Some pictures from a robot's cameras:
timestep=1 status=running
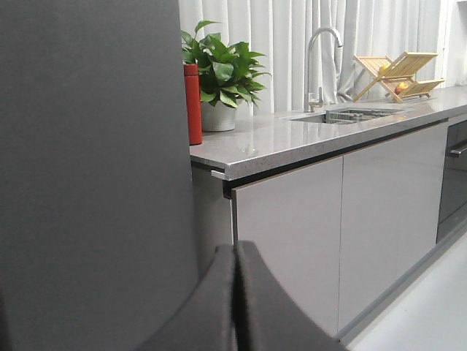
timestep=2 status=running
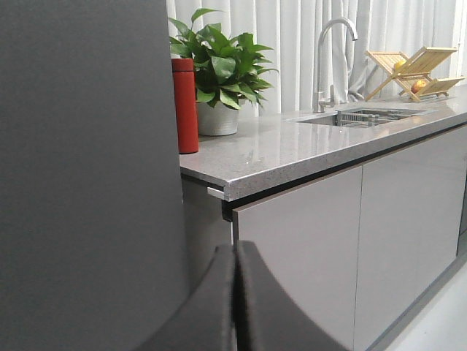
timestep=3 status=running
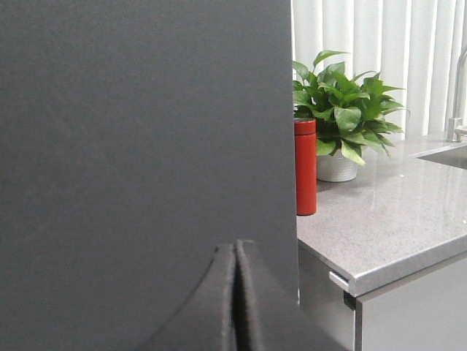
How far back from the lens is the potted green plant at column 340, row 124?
Roughly 34.3 inches
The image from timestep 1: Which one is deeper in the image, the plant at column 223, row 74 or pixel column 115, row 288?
The plant at column 223, row 74
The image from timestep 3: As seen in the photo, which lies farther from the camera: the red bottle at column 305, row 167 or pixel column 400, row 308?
The red bottle at column 305, row 167
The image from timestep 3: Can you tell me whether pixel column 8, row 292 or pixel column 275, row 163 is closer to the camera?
Pixel column 8, row 292
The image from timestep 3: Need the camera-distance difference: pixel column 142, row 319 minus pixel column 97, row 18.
Roughly 3.8 inches
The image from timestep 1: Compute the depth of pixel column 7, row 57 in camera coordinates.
Roughly 19.8 inches
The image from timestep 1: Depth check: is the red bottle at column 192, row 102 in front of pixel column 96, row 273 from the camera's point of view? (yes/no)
No
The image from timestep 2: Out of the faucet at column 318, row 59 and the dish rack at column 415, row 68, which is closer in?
The faucet
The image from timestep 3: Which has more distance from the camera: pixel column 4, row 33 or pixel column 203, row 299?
Pixel column 4, row 33
